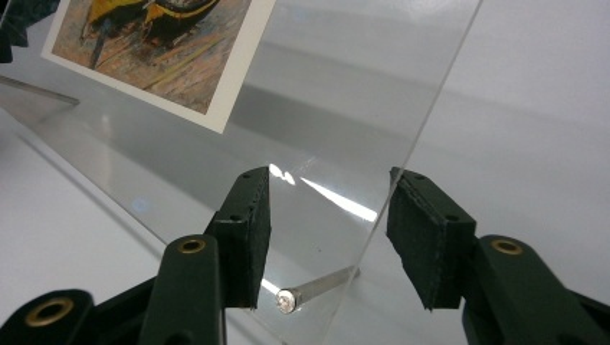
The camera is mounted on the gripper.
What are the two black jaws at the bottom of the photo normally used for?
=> Gripping and holding objects
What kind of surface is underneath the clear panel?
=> A plain white or light grey surface
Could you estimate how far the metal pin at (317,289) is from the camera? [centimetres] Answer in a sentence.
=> Judging by eye, the metal pin at (317,289) is 15.5 cm from the camera.
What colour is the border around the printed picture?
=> Cream or off-white
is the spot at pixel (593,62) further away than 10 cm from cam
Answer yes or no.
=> yes
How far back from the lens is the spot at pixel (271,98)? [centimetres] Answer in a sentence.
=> The spot at pixel (271,98) lies at roughly 24.9 cm from the camera.
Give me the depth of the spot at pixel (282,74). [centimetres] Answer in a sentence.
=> The image puts the spot at pixel (282,74) at a depth of 26.4 cm.
